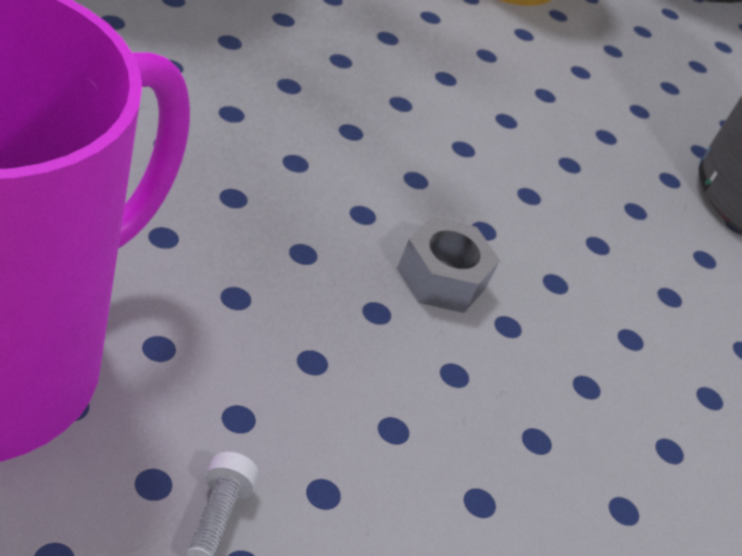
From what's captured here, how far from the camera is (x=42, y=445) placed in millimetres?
321

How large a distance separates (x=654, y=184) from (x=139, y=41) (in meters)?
0.248

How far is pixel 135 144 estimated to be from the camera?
42.6 cm

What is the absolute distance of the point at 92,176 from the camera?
253mm

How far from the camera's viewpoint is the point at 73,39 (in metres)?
0.290

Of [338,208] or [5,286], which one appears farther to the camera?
[338,208]

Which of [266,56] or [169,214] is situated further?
[266,56]

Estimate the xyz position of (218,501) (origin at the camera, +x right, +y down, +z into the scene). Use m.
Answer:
(-0.045, 0.066, 0.312)

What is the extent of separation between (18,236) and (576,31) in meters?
0.412

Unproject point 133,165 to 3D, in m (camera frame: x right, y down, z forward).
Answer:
(-0.094, -0.044, 0.417)

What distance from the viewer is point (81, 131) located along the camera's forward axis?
1.012ft

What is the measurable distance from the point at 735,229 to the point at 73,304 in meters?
0.332

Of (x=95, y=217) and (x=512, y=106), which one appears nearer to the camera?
(x=95, y=217)

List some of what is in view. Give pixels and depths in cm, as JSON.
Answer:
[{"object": "nut", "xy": [454, 252], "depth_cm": 42.3}]

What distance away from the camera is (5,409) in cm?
29.6

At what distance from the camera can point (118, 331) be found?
0.359 metres

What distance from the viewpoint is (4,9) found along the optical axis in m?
0.289

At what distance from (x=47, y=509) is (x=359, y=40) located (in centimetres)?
29.6
